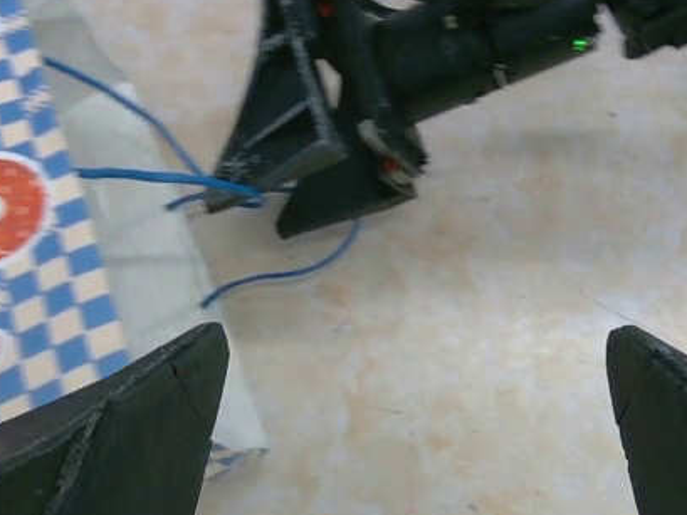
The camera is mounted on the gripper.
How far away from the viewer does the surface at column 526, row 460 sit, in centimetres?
36.6 centimetres.
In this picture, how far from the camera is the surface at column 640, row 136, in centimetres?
44.5 centimetres.
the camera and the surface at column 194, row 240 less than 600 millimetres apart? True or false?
True.
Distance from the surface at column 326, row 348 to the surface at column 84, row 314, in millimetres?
185 millimetres.
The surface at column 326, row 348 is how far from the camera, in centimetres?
40.7 centimetres.
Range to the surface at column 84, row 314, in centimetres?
24.5 centimetres.
